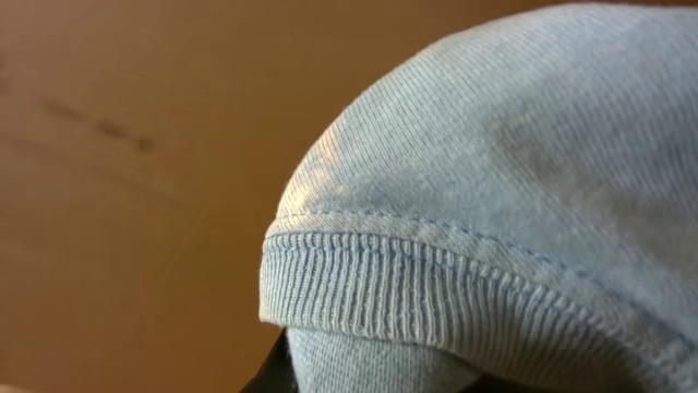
Camera-wise, pixel (43,154) or pixel (324,331), which is closer?
Answer: pixel (324,331)
Camera-to-pixel (98,316) range?
Answer: 427 millimeters
Quick one: pixel (148,341) or pixel (87,45), which is farther out from the camera?
Answer: pixel (148,341)
Which is closer to where the photo was taken from, pixel (111,257) or pixel (292,114)?
Answer: pixel (292,114)
